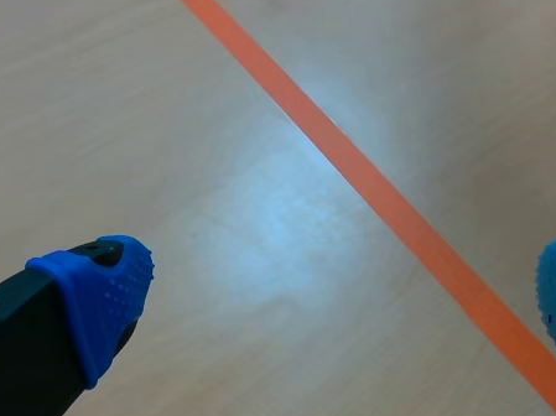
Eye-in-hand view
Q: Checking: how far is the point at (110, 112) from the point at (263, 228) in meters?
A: It comes to 0.122m.
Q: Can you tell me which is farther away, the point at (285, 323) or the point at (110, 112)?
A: It would be the point at (110, 112).
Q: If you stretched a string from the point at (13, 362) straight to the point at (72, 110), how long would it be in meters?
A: approx 0.258m
